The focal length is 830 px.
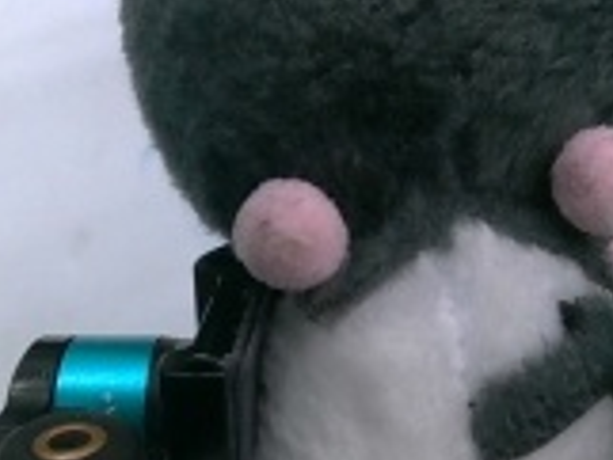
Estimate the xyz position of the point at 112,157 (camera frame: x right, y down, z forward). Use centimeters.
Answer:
(-5.5, -2.0, 23.9)

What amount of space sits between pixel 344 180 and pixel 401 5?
13 millimetres

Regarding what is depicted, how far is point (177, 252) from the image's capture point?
0.228 m

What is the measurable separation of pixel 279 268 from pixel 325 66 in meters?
0.015

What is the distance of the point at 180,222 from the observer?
9.11 inches

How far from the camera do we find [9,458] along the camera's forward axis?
0.070 m

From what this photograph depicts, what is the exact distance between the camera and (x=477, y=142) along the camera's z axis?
6.1cm

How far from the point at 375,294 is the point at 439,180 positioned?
0.010 metres

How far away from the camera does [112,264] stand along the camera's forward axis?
0.227 m

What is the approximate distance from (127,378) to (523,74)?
0.051 meters

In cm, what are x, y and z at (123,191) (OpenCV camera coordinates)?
(-5.1, -1.0, 23.5)

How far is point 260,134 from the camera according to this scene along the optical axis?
0.062 metres

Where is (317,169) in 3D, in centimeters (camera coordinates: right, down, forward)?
(0.1, -0.5, 6.3)

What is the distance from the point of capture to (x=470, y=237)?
0.063 meters

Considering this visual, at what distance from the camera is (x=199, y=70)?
6.2cm

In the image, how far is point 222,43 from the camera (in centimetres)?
6.1
